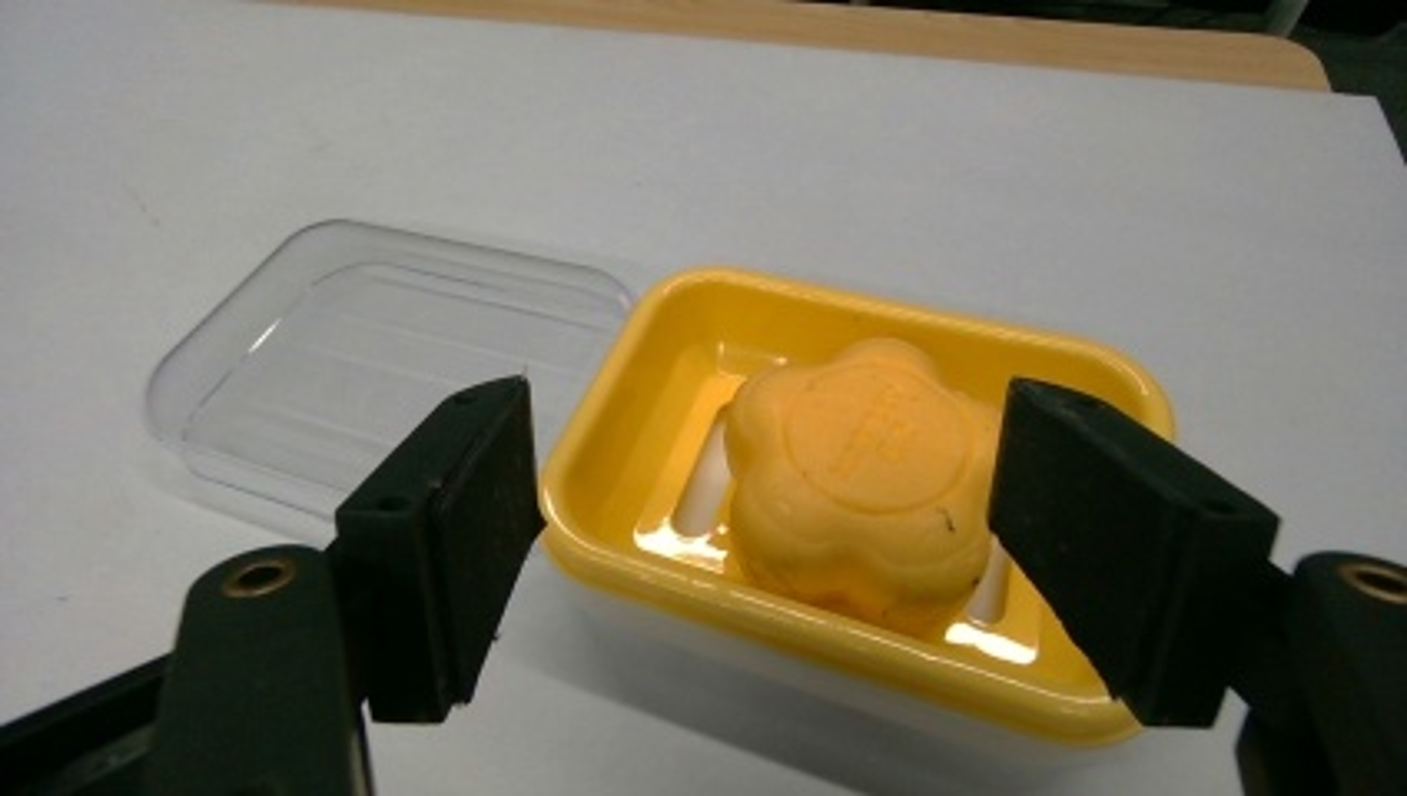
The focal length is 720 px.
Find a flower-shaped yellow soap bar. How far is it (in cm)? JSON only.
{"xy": [861, 446], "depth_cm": 14.5}
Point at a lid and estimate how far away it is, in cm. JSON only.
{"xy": [379, 320], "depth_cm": 24.5}
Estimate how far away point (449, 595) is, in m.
0.069
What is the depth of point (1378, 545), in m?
0.176
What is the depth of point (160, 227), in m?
0.287
